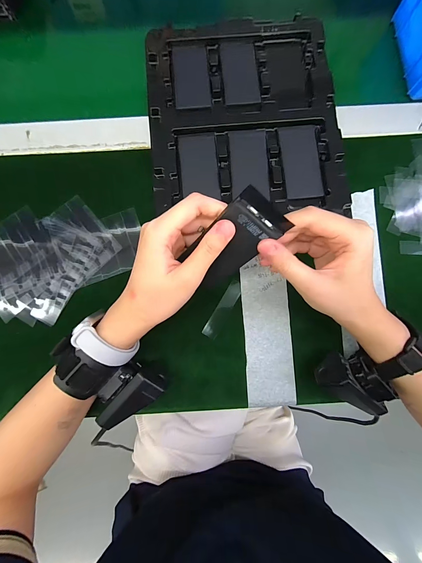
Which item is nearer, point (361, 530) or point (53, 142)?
point (53, 142)

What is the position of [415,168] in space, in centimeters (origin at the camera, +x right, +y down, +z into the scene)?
(24.6, -13.6, 31.5)

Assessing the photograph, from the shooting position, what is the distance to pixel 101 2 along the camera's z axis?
39.4 cm

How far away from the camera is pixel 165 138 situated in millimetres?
312

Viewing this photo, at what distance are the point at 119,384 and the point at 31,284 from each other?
0.524 feet

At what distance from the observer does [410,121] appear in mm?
322

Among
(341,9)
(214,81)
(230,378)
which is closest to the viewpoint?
(230,378)

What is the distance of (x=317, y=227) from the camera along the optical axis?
0.625 ft

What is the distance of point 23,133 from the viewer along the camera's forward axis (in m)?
0.325

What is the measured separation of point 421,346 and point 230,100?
331mm

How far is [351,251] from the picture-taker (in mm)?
188

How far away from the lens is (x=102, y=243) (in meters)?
0.305

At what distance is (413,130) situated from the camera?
0.321m

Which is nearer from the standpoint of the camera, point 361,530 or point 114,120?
point 114,120

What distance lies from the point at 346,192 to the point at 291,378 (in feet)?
0.714

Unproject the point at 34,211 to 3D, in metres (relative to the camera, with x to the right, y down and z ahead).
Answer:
(-0.210, -0.083, 0.314)

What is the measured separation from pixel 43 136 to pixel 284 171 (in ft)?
0.982

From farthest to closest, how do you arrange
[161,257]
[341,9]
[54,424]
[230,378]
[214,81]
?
[341,9]
[214,81]
[230,378]
[54,424]
[161,257]

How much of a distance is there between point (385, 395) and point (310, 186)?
226 millimetres

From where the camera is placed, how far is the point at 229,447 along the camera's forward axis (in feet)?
1.518

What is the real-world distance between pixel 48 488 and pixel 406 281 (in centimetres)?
82.3

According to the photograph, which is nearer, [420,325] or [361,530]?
[420,325]

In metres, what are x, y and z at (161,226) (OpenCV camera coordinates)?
(-0.037, -0.041, 0.195)
